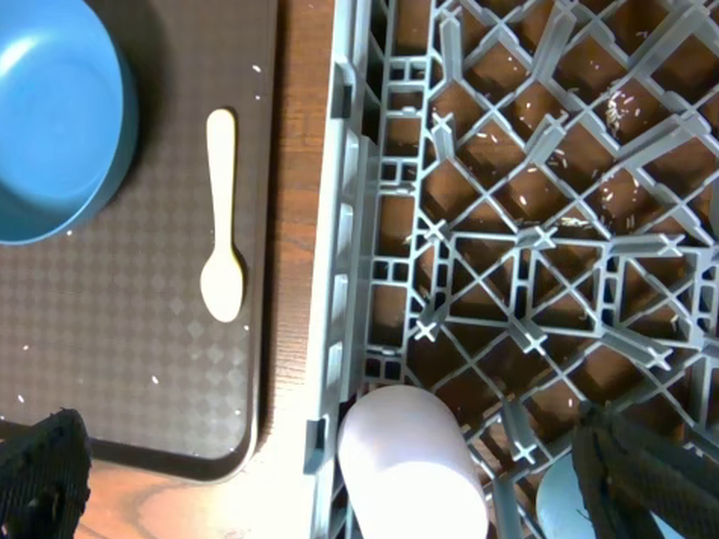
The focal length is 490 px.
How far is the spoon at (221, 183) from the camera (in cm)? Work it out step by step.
True size ≈ 16.2 cm
Edge pixels: (221, 109), (221, 321)
Apparent size = 321 − 109 = 212 px
Distance = focal length × true size / apparent size = 490 × 16.2 / 212 = 37.4 cm
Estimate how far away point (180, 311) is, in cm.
39.1
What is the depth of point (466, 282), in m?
0.32
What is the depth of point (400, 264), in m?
0.34
